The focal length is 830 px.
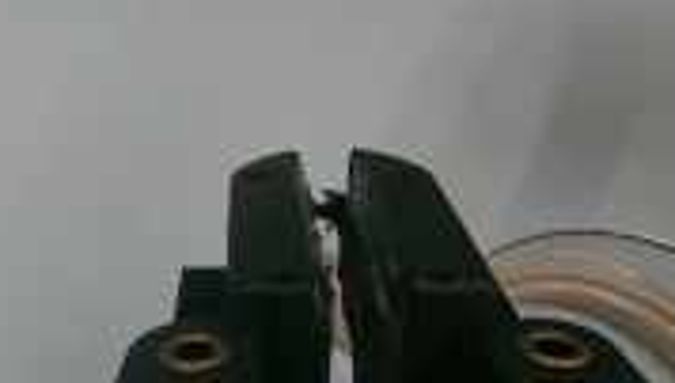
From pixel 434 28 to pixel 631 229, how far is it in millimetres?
116

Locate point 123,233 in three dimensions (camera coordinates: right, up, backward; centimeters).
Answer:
(-7.0, -1.4, -26.4)

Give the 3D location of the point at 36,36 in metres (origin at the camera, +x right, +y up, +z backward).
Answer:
(-0.115, 0.059, -0.307)

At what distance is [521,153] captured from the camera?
0.326m

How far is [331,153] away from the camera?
0.305m

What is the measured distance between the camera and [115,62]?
30.8cm

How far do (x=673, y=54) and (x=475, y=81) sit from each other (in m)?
0.102

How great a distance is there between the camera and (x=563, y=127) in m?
0.340

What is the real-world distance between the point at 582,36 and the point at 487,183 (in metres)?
0.106

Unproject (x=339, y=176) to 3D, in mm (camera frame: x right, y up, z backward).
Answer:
(0, 5, -299)

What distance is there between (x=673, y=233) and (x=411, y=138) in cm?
10.3

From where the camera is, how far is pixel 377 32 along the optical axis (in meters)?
0.350

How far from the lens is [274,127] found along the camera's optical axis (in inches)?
12.06

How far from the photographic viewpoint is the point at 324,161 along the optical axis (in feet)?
0.990

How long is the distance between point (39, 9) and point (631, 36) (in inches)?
10.10

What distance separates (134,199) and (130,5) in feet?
0.313

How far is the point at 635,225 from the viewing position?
1.038 feet

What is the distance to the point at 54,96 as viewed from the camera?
0.292 metres
